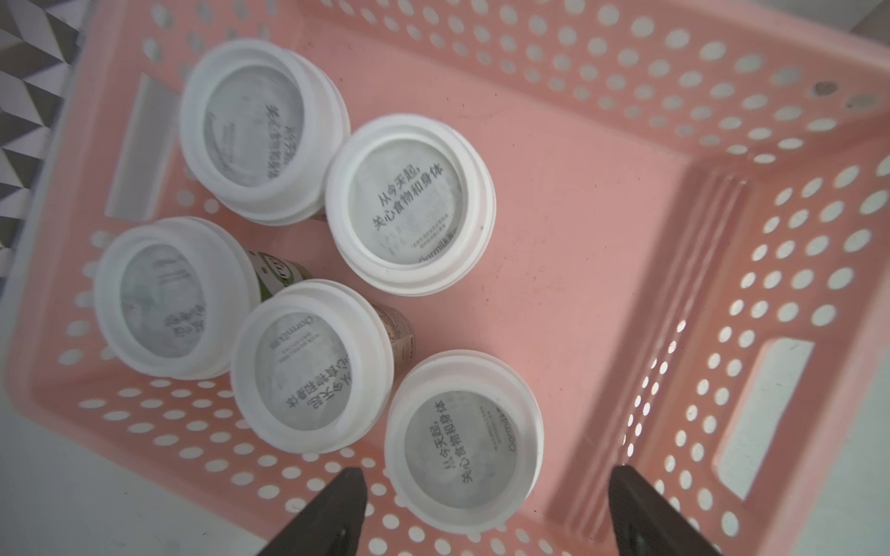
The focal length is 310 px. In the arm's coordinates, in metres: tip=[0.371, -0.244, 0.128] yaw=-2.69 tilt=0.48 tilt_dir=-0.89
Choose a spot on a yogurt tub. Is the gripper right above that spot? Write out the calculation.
Yogurt tub: pixel (465, 425)
Where the gripper would land: (480, 418)
Error right in the image ≈ -0.007 m
Error up in the image ≈ -0.003 m
Image right, in the arm's axes = (cos(yaw), sin(yaw)) = (cos(-2.69), sin(-2.69)) = (-0.900, -0.436)
Image up, in the arm's axes = (-sin(yaw), cos(yaw)) = (0.436, -0.900)
Move = error right × image right + error up × image up = -0.007 × (-0.900, -0.436) + (-0.003) × (0.436, -0.900) = (0.005, 0.006) m
New position = tip + move = (0.371, -0.244) + (0.005, 0.006) = (0.376, -0.238) m
Length of the move = √(0.005² + 0.006²) = 0.008 m
Lined up (within 0.02 m)? 0.008 < 0.02, so yes
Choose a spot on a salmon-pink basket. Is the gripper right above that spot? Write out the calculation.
Salmon-pink basket: pixel (678, 132)
Where the gripper would land: (480, 418)
Error right in the image ≈ 0.106 m
Error up in the image ≈ 0.136 m
Image right, in the arm's axes = (cos(yaw), sin(yaw)) = (cos(-2.69), sin(-2.69)) = (-0.900, -0.436)
Image up, in the arm's axes = (-sin(yaw), cos(yaw)) = (0.436, -0.900)
Move = error right × image right + error up × image up = 0.106 × (-0.900, -0.436) + 0.136 × (0.436, -0.900) = (-0.036, -0.169) m
New position = tip + move = (0.371, -0.244) + (-0.036, -0.169) = (0.335, -0.413) m
Length of the move = √((-0.036)² + (-0.169)²) = 0.173 m
Lined up (within 0.02 m)? 0.173 ≥ 0.02, so no
